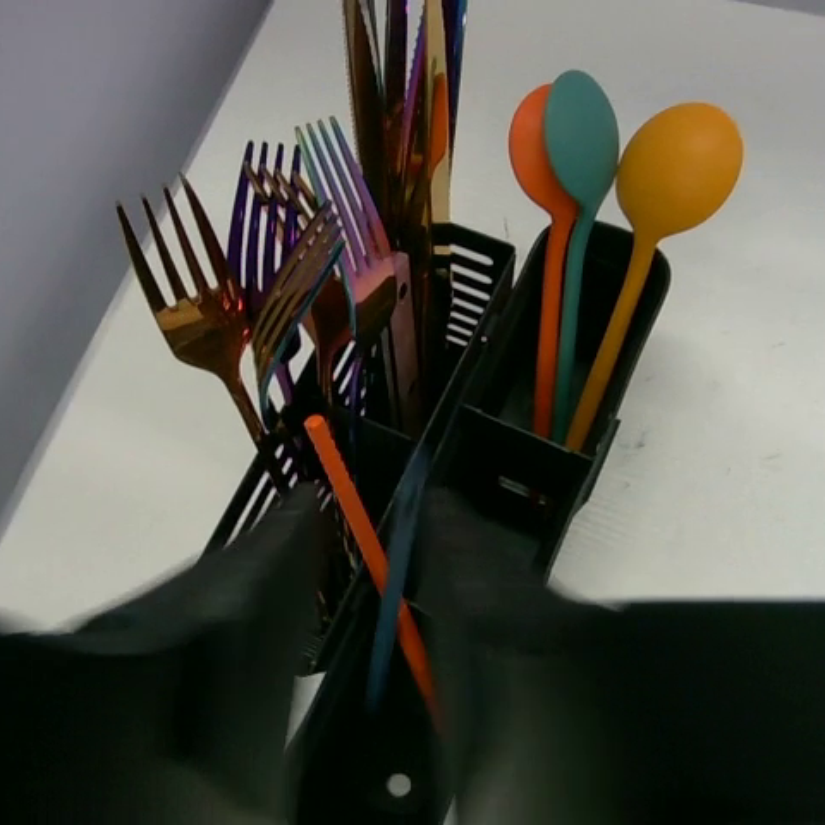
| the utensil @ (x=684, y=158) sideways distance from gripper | right by 4 inches |
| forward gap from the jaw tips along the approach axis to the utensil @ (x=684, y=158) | 5 inches |
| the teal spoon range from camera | 9 inches |
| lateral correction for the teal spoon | right by 3 inches |
